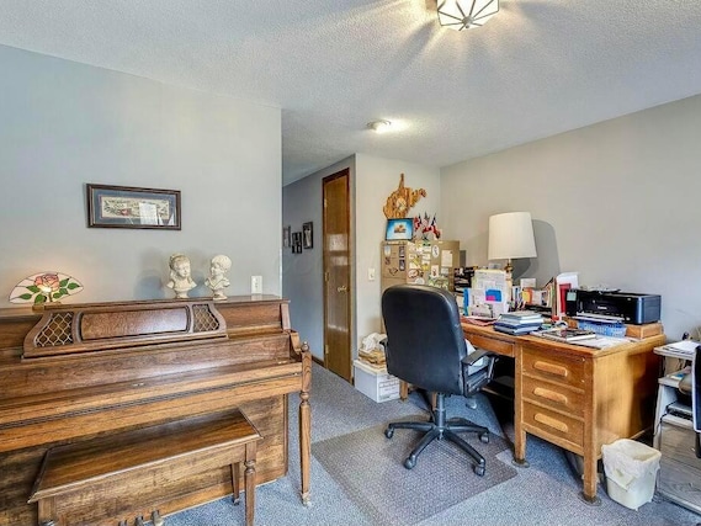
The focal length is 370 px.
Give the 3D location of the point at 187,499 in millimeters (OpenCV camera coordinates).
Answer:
(-810, 1178, 1819)

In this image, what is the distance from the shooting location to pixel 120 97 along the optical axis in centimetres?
191

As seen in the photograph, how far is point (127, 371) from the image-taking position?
1.55 m

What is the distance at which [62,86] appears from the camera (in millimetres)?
1788

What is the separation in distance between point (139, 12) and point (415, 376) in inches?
88.5

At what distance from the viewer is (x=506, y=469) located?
2.12m

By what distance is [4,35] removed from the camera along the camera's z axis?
5.21 feet

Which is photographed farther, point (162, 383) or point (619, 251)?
point (619, 251)

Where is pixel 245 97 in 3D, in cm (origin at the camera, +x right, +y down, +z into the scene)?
(-63, -99, 219)

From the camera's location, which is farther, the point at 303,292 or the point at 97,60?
the point at 303,292

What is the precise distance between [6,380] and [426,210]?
3388 mm

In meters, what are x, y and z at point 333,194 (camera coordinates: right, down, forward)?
(-0.18, -0.73, 3.84)

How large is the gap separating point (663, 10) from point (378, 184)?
2347mm

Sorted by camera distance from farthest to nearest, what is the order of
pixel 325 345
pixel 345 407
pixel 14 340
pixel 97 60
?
pixel 325 345, pixel 345 407, pixel 97 60, pixel 14 340

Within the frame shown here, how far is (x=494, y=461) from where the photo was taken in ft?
7.23

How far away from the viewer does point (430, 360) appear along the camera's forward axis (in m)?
2.19

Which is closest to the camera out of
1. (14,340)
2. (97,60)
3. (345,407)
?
(14,340)

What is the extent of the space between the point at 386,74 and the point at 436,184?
6.94ft

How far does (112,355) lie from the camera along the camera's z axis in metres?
1.52

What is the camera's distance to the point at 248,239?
2.26 m

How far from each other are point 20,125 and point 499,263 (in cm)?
336

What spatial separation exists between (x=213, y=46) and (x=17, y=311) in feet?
4.74
